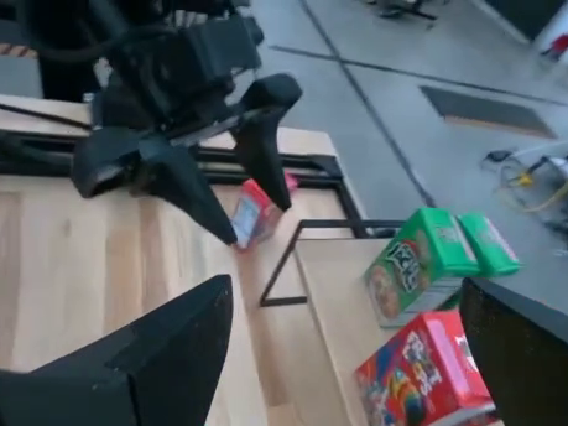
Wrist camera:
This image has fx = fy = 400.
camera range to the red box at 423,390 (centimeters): 30.0
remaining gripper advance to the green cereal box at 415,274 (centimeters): 25.4
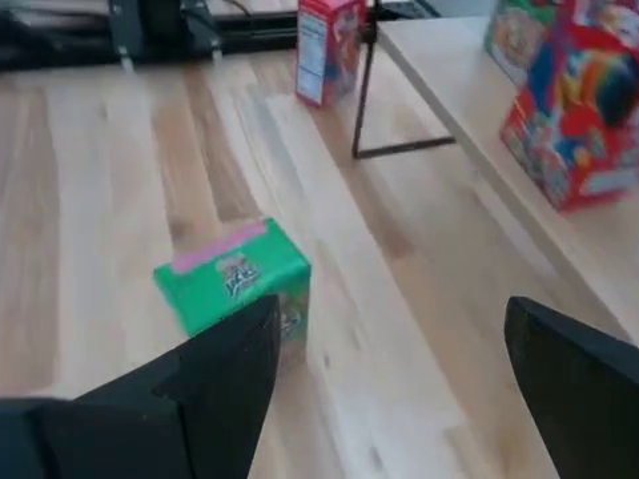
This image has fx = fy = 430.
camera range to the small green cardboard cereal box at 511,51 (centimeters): 32.6
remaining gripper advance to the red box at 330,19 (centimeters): 40.0
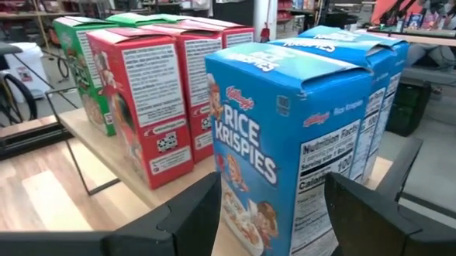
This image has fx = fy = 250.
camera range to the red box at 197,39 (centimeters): 20.4
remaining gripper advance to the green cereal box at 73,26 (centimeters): 17.3
